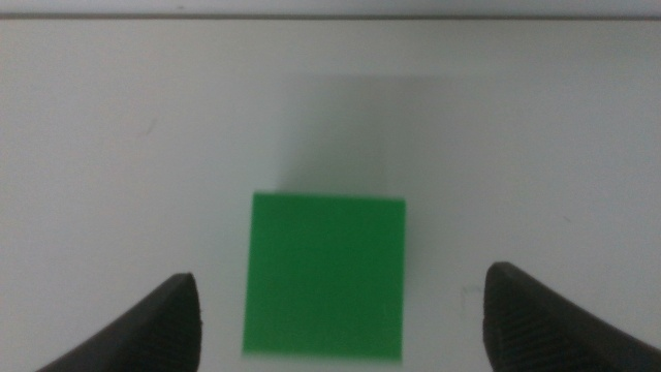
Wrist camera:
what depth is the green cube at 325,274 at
The depth is 151 mm.
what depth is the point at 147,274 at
The depth is 203 mm.
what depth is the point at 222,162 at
The depth is 206 mm.
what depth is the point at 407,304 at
The depth is 199 mm.
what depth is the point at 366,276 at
The depth is 151 mm.
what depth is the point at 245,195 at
The depth is 203 mm.
